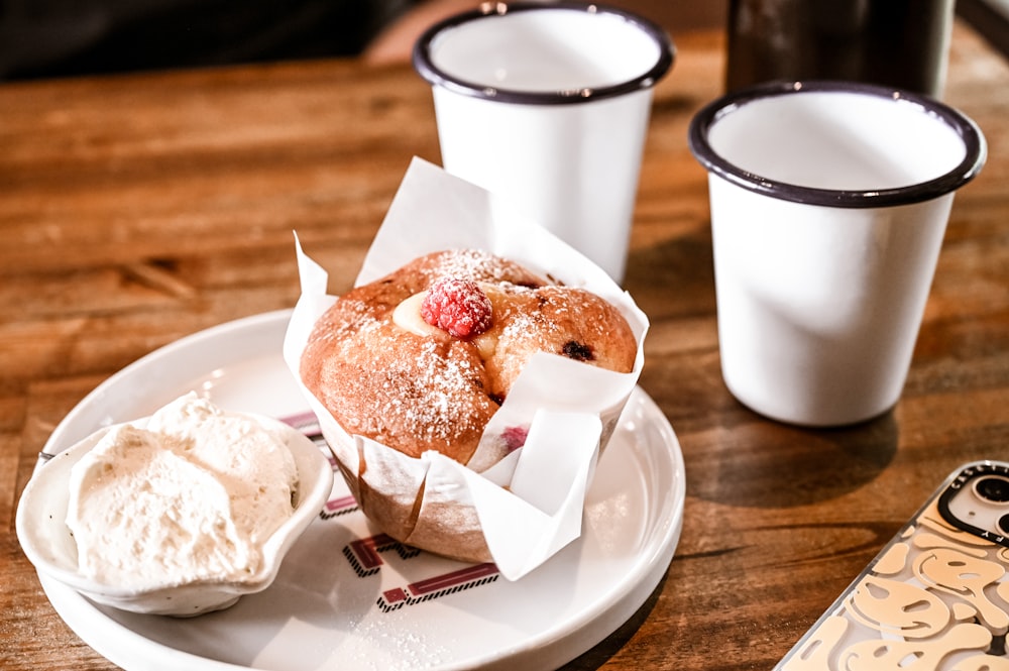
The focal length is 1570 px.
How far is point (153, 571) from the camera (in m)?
0.407
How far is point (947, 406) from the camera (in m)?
0.523
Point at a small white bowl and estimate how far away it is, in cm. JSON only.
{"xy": [179, 597], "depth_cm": 41.3}
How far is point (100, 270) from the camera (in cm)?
61.1
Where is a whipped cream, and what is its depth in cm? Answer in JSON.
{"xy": [180, 498], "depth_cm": 41.8}
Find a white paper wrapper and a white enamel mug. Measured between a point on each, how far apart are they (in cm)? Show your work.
White paper wrapper: pixel (532, 401), depth: about 42.6 cm
White enamel mug: pixel (827, 239), depth: about 46.7 cm
Difference in the image plane: about 10.0 cm
Depth difference = 46.7 - 42.6 = 4.1 cm
Straight-line distance = sqrt(difference in the image plane^2 + depth difference^2) = sqrt(10.0^2 + 4.1^2) = 10.8 cm
